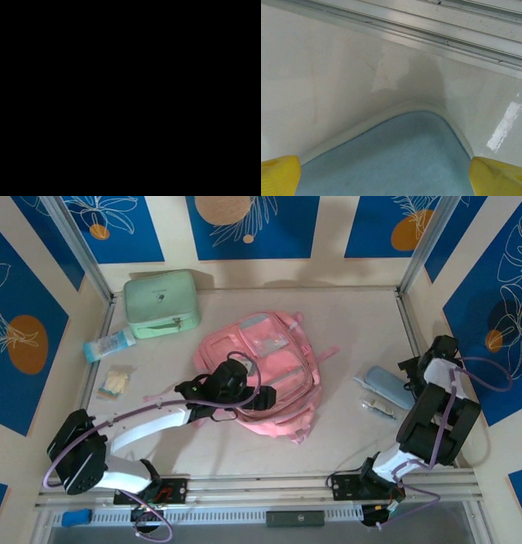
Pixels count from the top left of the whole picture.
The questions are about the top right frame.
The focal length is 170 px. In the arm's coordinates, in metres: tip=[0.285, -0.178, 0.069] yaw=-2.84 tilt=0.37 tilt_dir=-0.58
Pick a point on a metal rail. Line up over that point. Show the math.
Metal rail: pixel (439, 30)
Where the gripper would land: (395, 140)
Offset right in the picture ≈ 0.028 m
Offset up in the picture ≈ 0.081 m
Picture right, in the arm's axes = (cos(yaw), sin(yaw)) = (cos(-2.84), sin(-2.84)) = (-0.955, -0.297)
Picture up, in the arm's axes = (-sin(yaw), cos(yaw)) = (0.297, -0.955)
Move = offset right × picture right + offset up × picture up = 0.028 × (-0.955, -0.297) + 0.081 × (0.297, -0.955) = (-0.003, -0.086) m
Goal = tip + move = (0.285, -0.178) + (-0.003, -0.086) = (0.282, -0.264) m
Distance to move = √((-0.003)² + (-0.086)²) = 0.086 m
Lined up before the move (within 0.02 m)? 0.086 ≥ 0.02, so no
